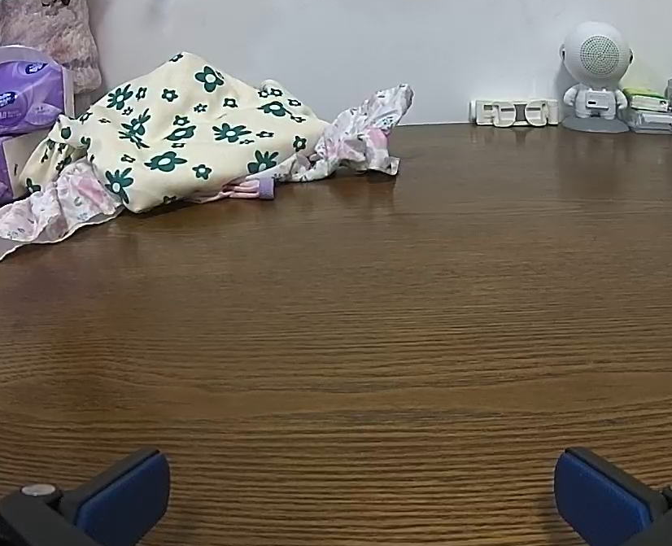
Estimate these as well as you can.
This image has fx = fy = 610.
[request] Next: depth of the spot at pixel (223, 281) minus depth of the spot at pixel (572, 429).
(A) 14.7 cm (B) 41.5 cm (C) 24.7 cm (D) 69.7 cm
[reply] A
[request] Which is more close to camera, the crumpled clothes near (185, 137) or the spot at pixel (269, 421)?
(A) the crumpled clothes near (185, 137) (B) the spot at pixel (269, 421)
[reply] B
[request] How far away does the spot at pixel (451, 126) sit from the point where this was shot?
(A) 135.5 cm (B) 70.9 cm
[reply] B
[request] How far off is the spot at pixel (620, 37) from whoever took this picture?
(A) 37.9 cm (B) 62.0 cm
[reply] B
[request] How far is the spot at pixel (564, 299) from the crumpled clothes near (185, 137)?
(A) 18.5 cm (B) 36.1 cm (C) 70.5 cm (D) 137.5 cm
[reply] B
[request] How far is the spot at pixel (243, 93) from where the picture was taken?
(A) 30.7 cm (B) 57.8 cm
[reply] B
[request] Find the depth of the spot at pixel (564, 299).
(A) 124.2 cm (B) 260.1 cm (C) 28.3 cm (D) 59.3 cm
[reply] C
